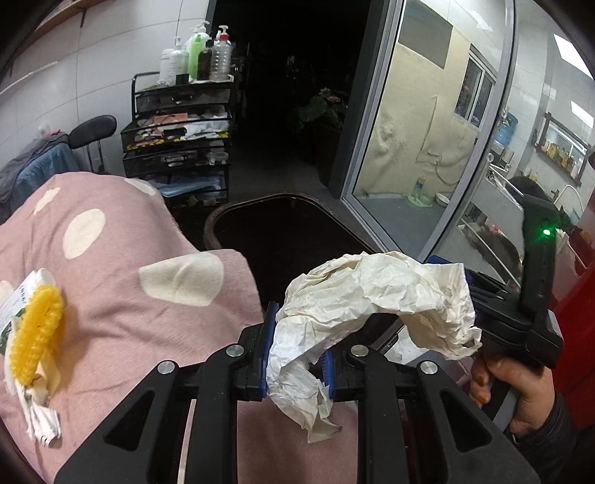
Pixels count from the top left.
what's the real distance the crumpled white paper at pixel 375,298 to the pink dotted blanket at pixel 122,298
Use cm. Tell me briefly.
Estimated: 15.5 cm.
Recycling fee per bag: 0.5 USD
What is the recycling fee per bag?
0.5 USD
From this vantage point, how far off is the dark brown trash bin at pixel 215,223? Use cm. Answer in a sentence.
It's 31.8 cm away.
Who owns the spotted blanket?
Can't tell from the photo
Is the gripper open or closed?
Partly open, around crumpled paper
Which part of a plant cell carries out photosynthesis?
The chloroplast
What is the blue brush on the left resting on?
The brush-like item is yellow, not blue; it's on whitish material
